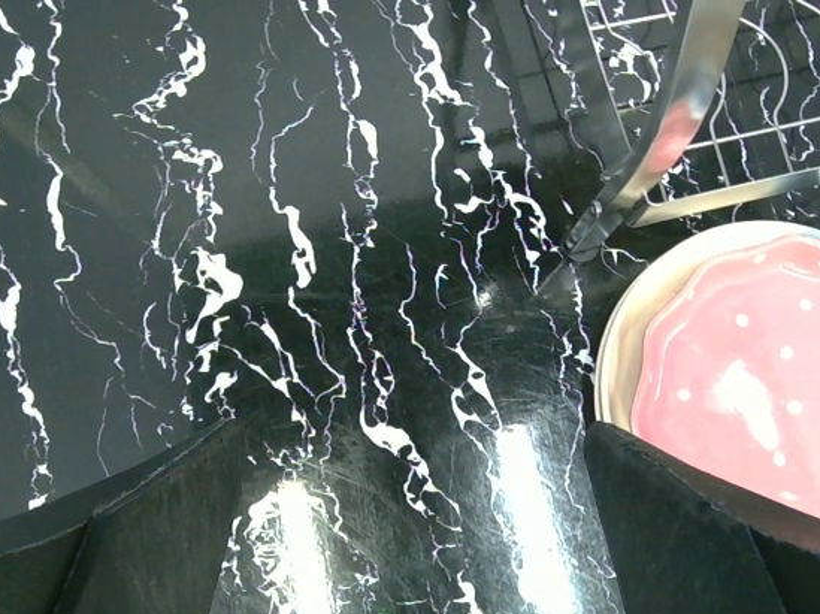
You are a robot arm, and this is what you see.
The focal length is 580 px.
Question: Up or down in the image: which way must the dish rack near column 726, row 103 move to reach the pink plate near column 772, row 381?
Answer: down

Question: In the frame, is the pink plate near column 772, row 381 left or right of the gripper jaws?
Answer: right

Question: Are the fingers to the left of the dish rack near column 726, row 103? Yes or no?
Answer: yes

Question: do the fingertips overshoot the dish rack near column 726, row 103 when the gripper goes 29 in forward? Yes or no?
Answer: yes

